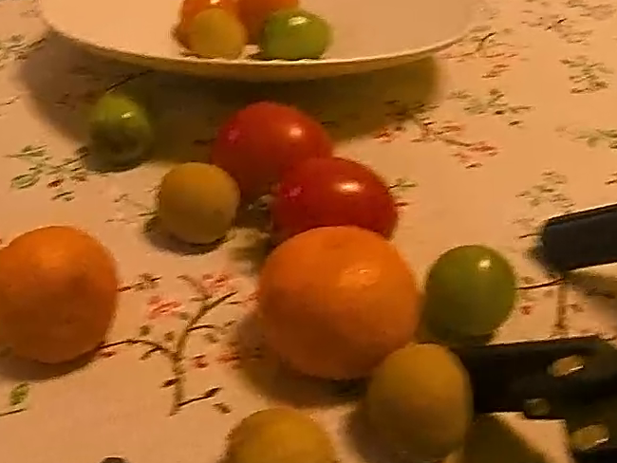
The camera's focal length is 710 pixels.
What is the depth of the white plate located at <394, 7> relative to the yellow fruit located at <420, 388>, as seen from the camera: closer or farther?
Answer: farther
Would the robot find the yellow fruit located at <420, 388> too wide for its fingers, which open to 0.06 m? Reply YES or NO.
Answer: NO
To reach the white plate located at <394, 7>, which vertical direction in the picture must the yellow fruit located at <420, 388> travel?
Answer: up
